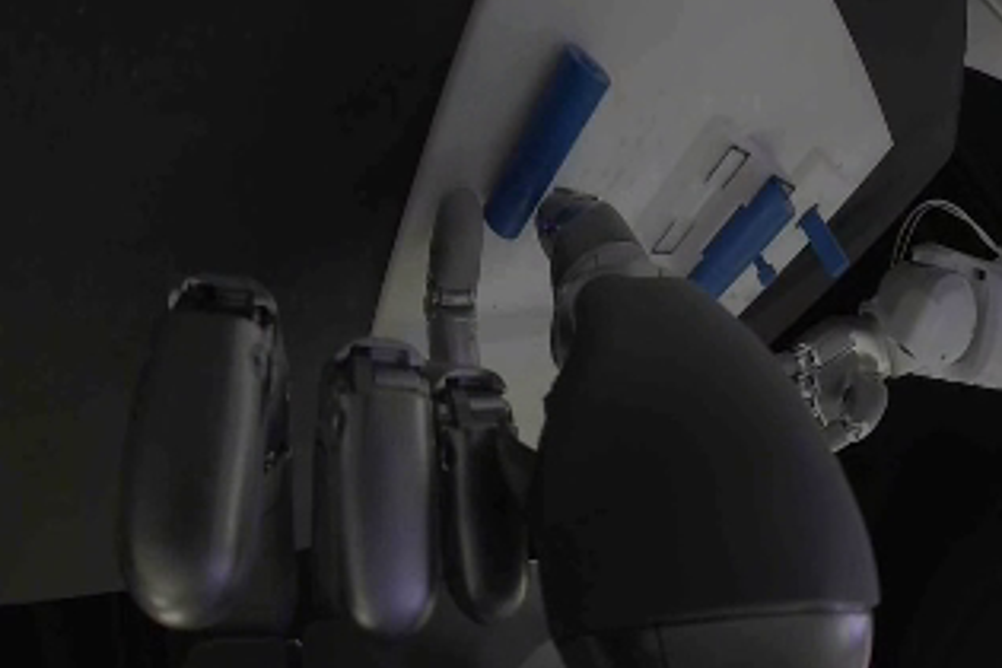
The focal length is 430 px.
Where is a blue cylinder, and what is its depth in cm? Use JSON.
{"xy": [577, 87], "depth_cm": 10.7}
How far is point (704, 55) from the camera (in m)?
0.130
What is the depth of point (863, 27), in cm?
15.0
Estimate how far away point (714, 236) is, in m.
0.198
